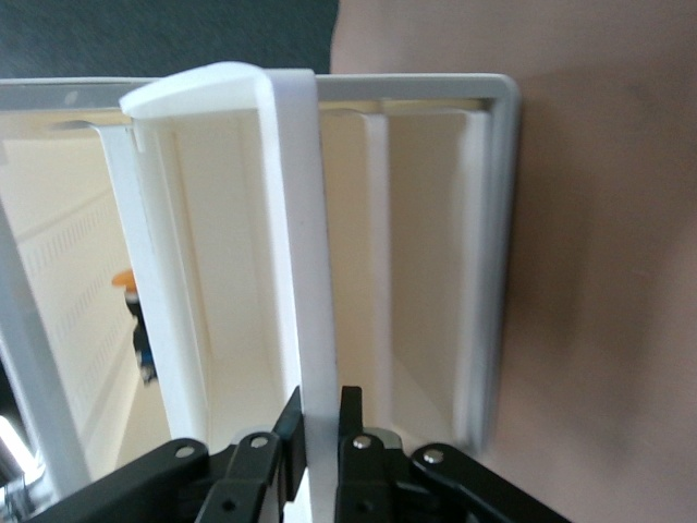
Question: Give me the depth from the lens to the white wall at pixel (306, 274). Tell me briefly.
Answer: Roughly 12 cm.

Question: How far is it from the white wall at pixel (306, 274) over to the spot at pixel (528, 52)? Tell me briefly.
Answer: About 21 cm apart.

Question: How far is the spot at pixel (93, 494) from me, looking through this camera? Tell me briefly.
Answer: 10 cm from the camera.

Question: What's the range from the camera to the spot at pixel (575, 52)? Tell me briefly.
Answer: 21 cm from the camera.

